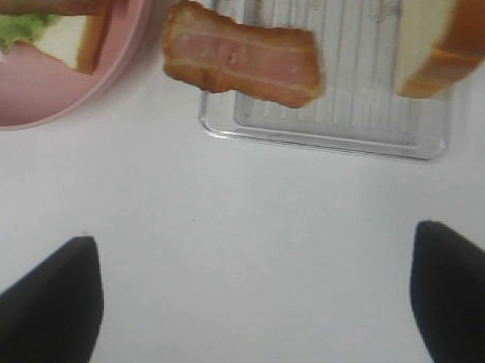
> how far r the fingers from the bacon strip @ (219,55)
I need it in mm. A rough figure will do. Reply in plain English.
The distance separating the bacon strip @ (219,55) from the fingertips is 182 millimetres.
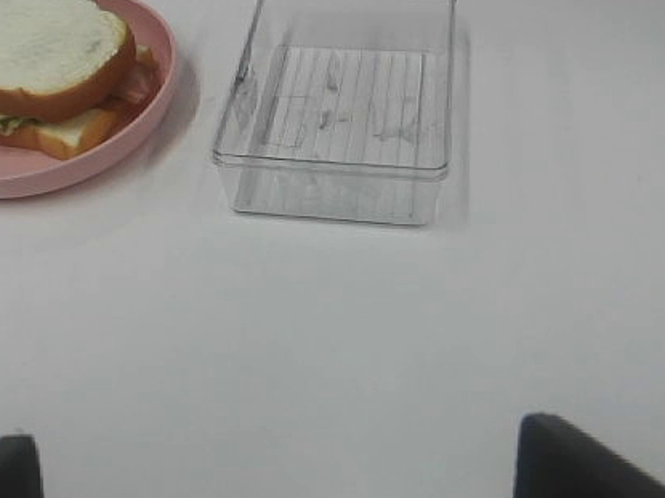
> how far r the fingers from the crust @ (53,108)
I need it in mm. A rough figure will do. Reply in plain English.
The distance separating the crust @ (53,108) from the fingertips is 412 millimetres.
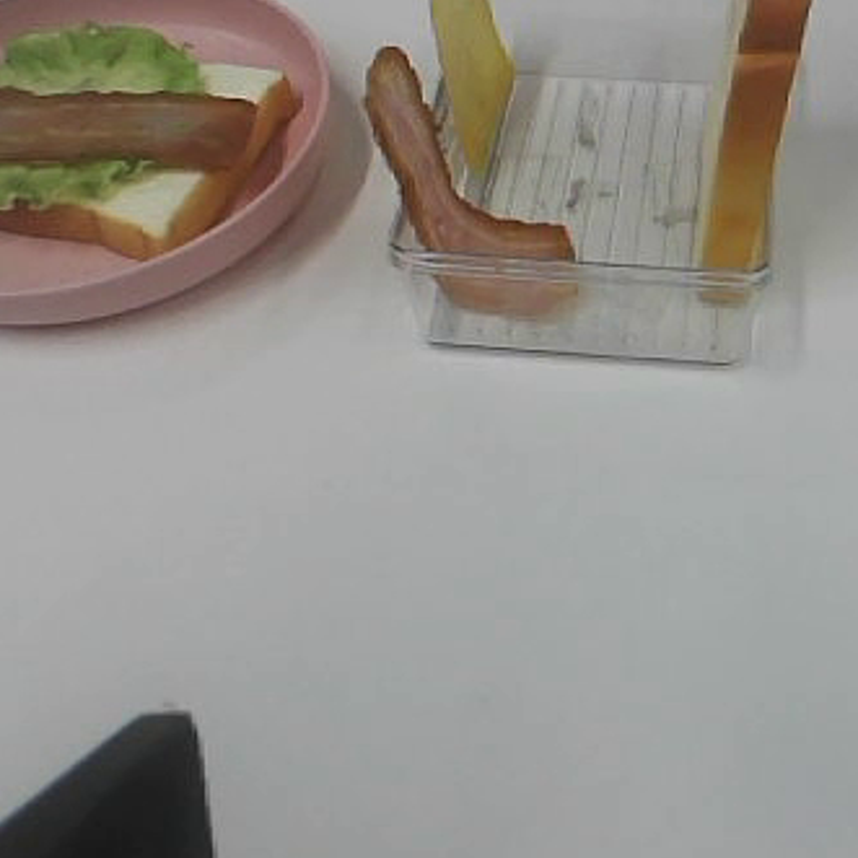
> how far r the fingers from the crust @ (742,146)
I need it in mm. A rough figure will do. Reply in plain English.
The distance separating the crust @ (742,146) from the fingertips is 343 millimetres.
